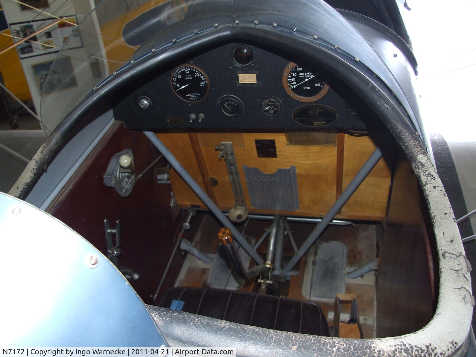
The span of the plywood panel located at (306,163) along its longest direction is 0.667 m.
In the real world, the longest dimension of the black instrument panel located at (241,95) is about 0.568 m.
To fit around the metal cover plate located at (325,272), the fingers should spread 0.125 m.
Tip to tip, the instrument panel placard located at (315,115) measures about 0.109 m.
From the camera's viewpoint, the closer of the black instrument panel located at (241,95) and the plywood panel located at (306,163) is the black instrument panel.
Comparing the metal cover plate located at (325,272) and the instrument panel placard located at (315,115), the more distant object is the metal cover plate.
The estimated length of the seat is 0.391 m.
